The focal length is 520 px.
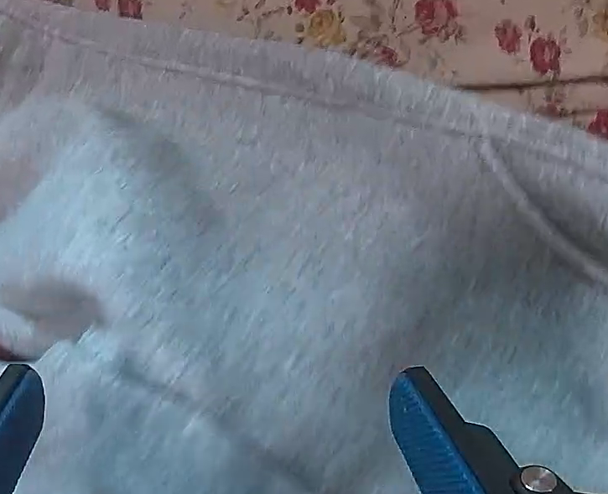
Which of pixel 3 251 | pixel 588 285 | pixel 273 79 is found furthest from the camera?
pixel 273 79

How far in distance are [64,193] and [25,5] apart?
7.09 inches

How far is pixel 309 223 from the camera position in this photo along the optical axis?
221mm

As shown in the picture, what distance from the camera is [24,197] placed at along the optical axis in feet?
0.727

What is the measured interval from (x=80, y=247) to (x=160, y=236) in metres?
0.030

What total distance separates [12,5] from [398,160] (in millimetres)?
264

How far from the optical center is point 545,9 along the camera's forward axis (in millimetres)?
250

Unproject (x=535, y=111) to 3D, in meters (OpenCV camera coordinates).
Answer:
(0.141, -0.078, 0.278)

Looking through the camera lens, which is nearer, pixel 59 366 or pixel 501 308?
pixel 59 366

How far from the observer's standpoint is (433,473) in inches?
3.59

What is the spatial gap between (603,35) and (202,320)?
269 mm

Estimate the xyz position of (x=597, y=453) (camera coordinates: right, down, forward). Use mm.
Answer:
(109, 73, 154)

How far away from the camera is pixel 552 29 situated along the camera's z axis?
9.97 inches

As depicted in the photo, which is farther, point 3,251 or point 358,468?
point 3,251

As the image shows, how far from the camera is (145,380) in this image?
5.43 inches

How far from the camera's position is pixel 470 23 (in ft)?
0.869

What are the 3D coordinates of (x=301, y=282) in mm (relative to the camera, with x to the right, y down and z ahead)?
(-1, 14, 199)

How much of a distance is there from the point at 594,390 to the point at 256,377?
0.129 meters

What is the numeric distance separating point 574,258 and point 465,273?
0.048m

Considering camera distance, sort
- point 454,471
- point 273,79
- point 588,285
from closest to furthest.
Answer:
1. point 454,471
2. point 588,285
3. point 273,79

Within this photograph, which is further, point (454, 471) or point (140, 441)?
point (140, 441)

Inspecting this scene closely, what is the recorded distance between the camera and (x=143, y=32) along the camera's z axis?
27.6 centimetres

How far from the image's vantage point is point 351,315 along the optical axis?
0.637 feet
